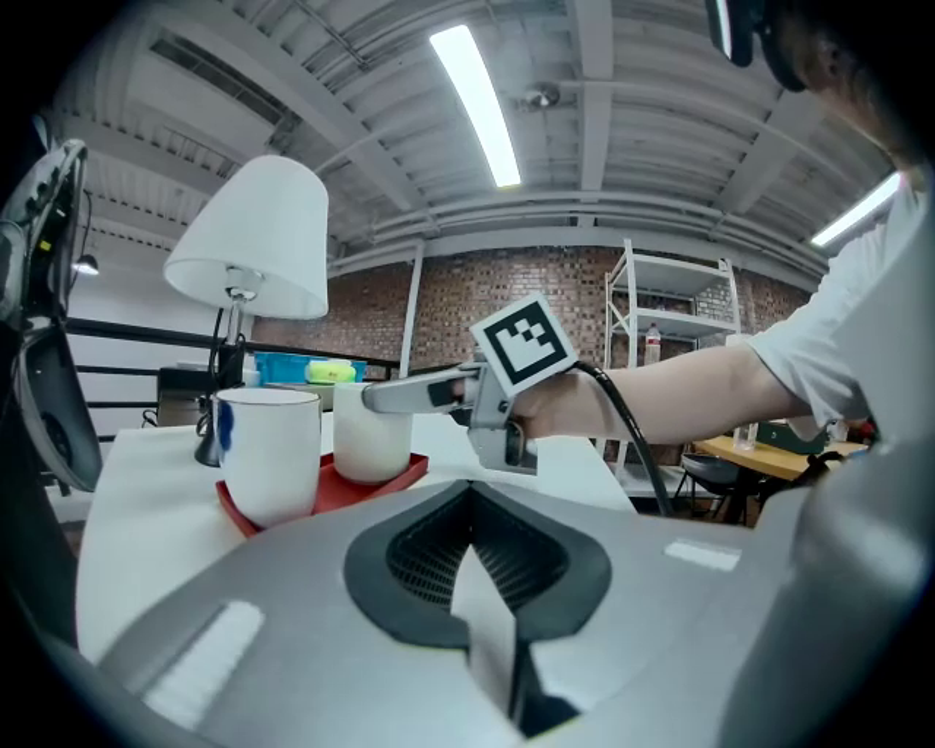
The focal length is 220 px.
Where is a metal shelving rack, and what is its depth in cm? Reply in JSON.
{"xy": [650, 271], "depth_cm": 139.0}
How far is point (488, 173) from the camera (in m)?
1.814
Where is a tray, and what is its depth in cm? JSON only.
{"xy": [336, 491], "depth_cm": 18.1}
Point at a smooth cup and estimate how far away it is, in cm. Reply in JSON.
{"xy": [371, 443], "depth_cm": 19.8}
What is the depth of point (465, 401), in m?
0.191
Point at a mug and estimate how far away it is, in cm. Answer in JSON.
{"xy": [268, 433], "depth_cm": 9.8}
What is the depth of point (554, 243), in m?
2.141
